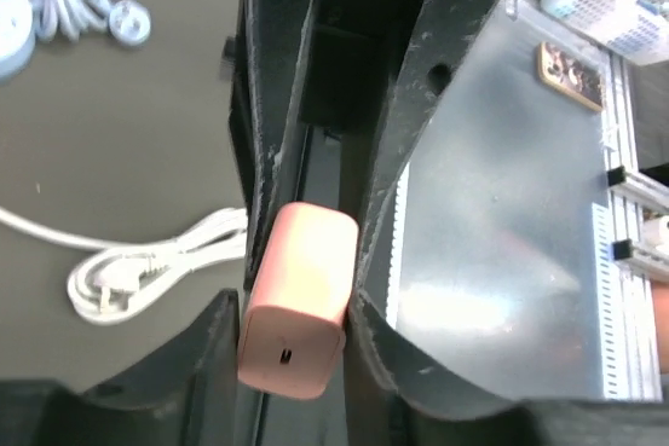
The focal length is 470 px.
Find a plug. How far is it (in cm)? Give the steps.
Location: (130, 22)
Edges: (116, 36), (145, 7)
Apparent size = sqrt((145 - 116)^2 + (36 - 7)^2) = 41 px
Actual size ≈ 3.8 cm
Distance from the camera = focal length * actual size / apparent size = 470 * 3.8 / 41 = 43.6 cm
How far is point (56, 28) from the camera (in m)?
0.43
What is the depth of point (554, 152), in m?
0.69
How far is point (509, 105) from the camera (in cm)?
67.7
